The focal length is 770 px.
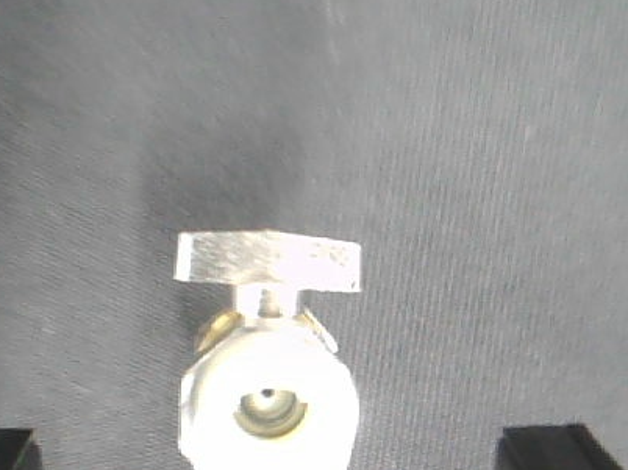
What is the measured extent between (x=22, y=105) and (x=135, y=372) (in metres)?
0.085

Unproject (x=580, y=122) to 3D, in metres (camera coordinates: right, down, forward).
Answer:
(0.079, -0.033, 0.238)

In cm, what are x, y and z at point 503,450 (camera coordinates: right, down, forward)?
(2.6, 2.9, 10.6)

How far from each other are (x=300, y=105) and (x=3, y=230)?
95 millimetres

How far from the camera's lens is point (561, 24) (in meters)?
0.238

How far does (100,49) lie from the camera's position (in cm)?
22.5

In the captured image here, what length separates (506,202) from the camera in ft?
0.771

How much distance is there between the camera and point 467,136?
9.21 inches

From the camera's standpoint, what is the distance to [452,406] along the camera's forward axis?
233 mm

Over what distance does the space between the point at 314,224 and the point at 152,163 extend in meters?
0.051

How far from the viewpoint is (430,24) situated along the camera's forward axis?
0.233 metres

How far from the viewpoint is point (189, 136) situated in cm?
22.6

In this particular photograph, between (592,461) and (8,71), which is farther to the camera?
(8,71)

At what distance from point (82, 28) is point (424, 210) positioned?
114mm

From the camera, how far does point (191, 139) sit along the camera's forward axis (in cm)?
22.6

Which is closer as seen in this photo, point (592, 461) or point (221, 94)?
point (592, 461)

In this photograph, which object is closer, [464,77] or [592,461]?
[592,461]

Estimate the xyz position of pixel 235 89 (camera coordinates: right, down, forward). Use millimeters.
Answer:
(-23, -43, 226)

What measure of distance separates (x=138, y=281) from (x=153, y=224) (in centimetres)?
1.8

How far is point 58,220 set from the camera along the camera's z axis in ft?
0.731

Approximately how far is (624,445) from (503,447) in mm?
152
